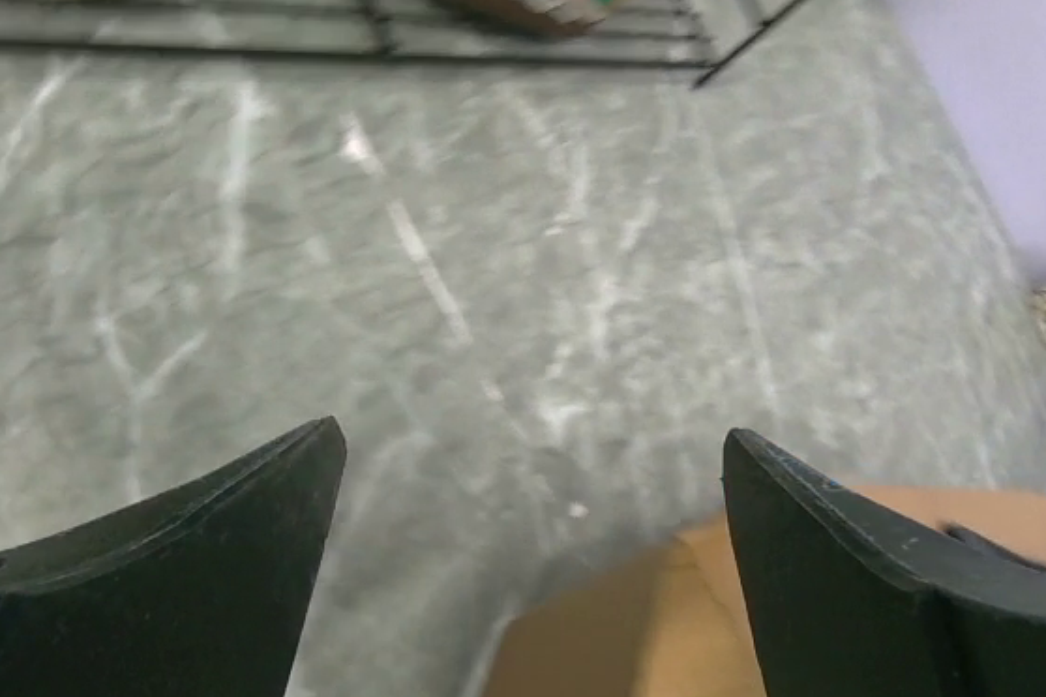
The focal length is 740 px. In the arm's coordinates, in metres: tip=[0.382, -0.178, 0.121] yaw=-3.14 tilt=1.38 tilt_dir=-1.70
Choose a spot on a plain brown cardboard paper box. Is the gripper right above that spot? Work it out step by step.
Plain brown cardboard paper box: pixel (583, 677)
Where the gripper would land: (345, 532)
Offset right in the image: about 0.052 m
Offset up in the image: about -0.041 m
Image right, in the arm's axes = (cos(yaw), sin(yaw)) = (cos(-3.14), sin(-3.14)) = (-1.000, -0.002)
Image up, in the arm's axes = (-sin(yaw), cos(yaw)) = (0.002, -1.000)
Move = offset right * image right + offset up * image up = 0.052 * (-1.000, -0.002) + (-0.041) * (0.002, -1.000) = (-0.052, 0.041) m
Goal = tip + move = (0.382, -0.178) + (-0.052, 0.041) = (0.330, -0.137) m
Distance to move = sqrt((-0.052)^2 + 0.041^2) = 0.066 m
Lined up (within 0.02 m)? 0.066 >= 0.02, so no
